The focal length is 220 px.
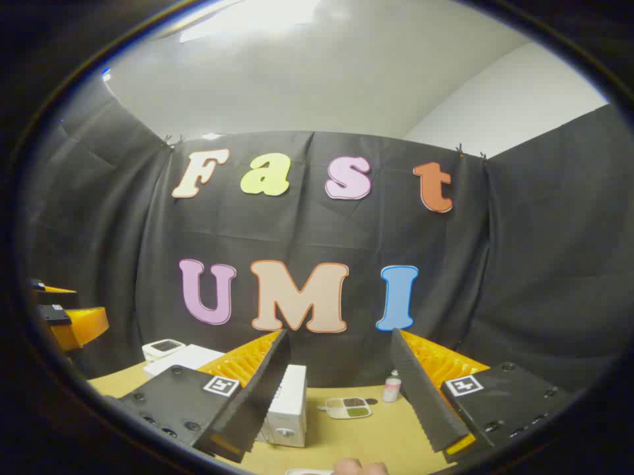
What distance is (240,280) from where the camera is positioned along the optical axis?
0.78m

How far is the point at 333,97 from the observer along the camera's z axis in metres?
1.63

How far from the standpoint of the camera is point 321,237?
0.81m

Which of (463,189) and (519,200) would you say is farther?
(463,189)

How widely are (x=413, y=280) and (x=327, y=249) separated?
14.75 inches

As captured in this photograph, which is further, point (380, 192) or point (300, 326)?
point (380, 192)

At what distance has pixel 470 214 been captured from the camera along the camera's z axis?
0.80 metres

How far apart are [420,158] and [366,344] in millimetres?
992

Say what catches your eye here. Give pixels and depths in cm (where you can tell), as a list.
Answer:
- table (376, 435)
- small bottle (391, 389): 55.1 cm
- screen (164, 348)
- microwave oven (286, 402)

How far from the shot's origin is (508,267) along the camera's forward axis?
60.6cm

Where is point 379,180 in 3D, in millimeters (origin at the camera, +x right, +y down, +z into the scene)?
(264, -283, 852)

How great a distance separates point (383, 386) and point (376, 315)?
1.396 ft

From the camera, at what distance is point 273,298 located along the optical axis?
0.77m

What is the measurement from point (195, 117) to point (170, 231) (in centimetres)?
191.5

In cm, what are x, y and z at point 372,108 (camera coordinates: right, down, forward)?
(51.0, -151.1, 172.3)

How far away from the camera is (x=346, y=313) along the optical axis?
2.474 feet

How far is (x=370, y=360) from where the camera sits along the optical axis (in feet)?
2.35
